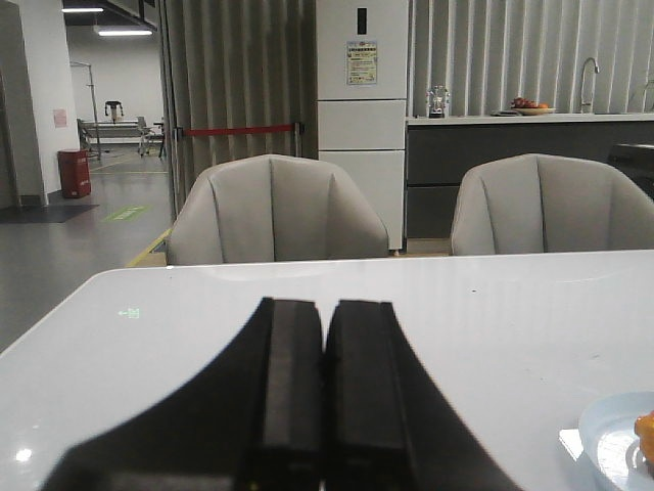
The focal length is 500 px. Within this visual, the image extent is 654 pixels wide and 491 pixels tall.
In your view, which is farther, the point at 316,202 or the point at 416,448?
the point at 316,202

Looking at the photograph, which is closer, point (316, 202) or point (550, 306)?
point (550, 306)

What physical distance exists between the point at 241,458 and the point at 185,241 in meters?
1.021

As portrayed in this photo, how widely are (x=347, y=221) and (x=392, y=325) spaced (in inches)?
40.98

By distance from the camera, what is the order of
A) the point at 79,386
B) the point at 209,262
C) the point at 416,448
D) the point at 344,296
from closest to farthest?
the point at 416,448 < the point at 79,386 < the point at 344,296 < the point at 209,262

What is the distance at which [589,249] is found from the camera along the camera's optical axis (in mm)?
1099

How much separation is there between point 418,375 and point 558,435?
16.41 inches

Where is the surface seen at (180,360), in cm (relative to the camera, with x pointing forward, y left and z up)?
(56.4, 16.5, -15.4)

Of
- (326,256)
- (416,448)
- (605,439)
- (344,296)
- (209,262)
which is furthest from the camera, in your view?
(326,256)

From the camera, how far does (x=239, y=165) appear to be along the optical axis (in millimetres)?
1189

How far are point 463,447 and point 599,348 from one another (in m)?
0.596

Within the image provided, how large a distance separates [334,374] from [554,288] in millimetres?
761

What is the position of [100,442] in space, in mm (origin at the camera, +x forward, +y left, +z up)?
(65, 29, -28)

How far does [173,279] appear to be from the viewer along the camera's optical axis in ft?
2.742

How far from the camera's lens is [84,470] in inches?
2.38

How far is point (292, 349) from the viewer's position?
98 millimetres

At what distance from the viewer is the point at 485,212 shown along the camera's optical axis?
1100 millimetres

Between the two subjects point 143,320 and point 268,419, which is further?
point 143,320

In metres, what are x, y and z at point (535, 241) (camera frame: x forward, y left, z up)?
(1.131, -0.467, -0.043)

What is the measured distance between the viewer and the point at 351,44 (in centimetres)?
312.1

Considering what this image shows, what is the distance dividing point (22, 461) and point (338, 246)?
0.808 metres

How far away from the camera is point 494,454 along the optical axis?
0.409 meters

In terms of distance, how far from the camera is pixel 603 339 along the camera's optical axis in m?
0.602
